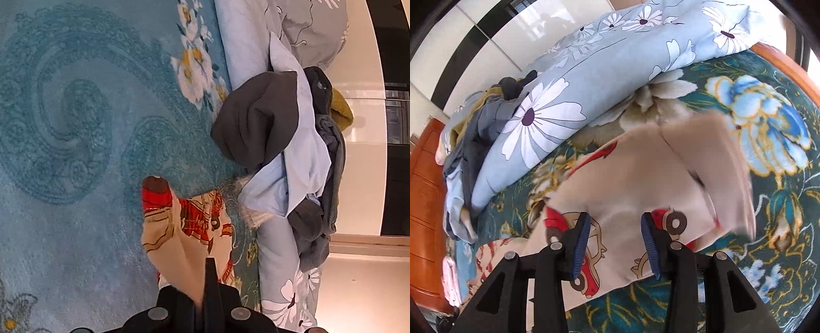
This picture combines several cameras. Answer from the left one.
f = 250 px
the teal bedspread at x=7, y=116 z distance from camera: 11.3 centimetres
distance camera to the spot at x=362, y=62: 134.5 centimetres
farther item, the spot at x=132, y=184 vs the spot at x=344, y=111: The spot at x=344, y=111
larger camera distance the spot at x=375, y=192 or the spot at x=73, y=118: The spot at x=375, y=192
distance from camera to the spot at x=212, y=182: 33.3 centimetres
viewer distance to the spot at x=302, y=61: 95.7 centimetres
